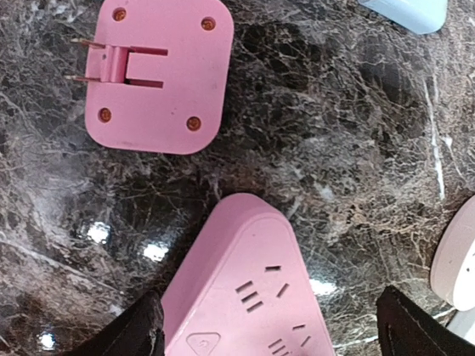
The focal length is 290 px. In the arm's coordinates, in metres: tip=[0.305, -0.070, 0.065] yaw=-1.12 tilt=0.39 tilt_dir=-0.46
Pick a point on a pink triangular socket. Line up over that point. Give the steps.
Pink triangular socket: at (246, 288)
Where the gripper would land: (256, 278)
Error right in the picture ~ -0.004 m
Error up in the picture ~ -0.005 m
Picture right, in the arm's axes = (cos(yaw), sin(yaw)) = (cos(-1.12), sin(-1.12)) = (0.436, -0.900)
Picture up, in the arm's axes = (-sin(yaw), cos(yaw)) = (0.900, 0.436)
Move = error right * picture right + error up * picture up = -0.004 * (0.436, -0.900) + (-0.005) * (0.900, 0.436) = (-0.006, 0.001) m
Target = tip + move = (0.305, -0.070) + (-0.006, 0.001) = (0.299, -0.069) m
Length of the move = sqrt((-0.006)**2 + 0.001**2) = 0.006 m
Already lined up (within 0.02 m)? 0.006 < 0.02, so yes
